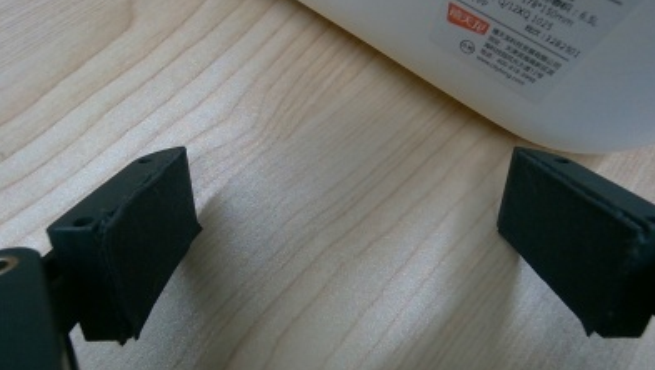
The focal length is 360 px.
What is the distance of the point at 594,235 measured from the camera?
0.208 feet

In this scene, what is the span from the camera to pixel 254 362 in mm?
86

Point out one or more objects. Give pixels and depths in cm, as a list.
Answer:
- printed label [515,24]: 7.2 cm

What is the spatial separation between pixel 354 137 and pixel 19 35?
119mm

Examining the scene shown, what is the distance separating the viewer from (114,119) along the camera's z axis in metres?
0.11

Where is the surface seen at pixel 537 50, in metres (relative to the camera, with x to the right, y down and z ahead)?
(0.043, -0.027, 0.073)

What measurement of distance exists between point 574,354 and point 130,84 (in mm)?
146

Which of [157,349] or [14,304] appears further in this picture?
[157,349]

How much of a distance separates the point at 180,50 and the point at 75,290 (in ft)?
0.28

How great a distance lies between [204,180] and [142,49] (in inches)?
2.15

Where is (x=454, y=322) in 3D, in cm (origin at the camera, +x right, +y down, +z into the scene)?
(3.2, 3.4, 9.0)

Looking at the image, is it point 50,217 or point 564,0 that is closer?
point 564,0

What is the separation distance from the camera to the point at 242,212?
99mm

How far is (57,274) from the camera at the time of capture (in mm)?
60

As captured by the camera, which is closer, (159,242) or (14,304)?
(14,304)

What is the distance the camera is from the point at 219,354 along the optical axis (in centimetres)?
8.6

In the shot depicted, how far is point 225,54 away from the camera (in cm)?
11.9

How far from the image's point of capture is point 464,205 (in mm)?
102
